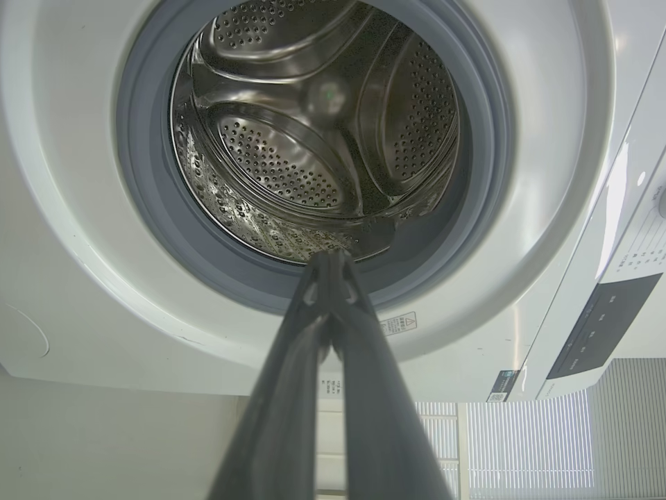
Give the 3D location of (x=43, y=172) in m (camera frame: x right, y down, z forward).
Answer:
(-0.264, -0.071, 0.305)

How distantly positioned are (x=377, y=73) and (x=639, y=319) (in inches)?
20.40

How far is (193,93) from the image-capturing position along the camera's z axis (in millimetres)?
627

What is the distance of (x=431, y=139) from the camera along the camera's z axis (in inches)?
25.54

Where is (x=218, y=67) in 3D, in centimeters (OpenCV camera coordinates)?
(-20.6, -32.9, 60.6)

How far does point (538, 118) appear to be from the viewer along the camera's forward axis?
0.872 feet

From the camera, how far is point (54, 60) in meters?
0.26

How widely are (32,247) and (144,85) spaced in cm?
21.2

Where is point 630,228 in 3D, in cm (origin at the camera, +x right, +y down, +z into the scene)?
(27.4, -2.0, 30.2)

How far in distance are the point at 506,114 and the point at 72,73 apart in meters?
0.35

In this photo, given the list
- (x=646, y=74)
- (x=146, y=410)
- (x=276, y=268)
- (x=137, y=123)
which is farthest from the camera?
(x=146, y=410)

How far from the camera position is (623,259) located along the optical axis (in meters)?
0.32

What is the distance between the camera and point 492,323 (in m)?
0.37

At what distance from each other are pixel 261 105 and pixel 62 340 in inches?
19.09

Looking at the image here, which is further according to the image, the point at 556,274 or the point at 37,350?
the point at 37,350

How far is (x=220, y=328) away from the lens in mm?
415

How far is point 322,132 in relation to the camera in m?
0.66

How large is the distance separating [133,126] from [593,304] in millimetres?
480

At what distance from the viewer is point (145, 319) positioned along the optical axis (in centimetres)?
38.6

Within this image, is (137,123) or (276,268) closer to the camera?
(137,123)

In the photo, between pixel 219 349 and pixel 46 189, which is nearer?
pixel 46 189

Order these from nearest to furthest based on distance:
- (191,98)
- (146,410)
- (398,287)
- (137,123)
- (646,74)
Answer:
(646,74) < (137,123) < (398,287) < (191,98) < (146,410)

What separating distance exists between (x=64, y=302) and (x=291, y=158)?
45.4 cm
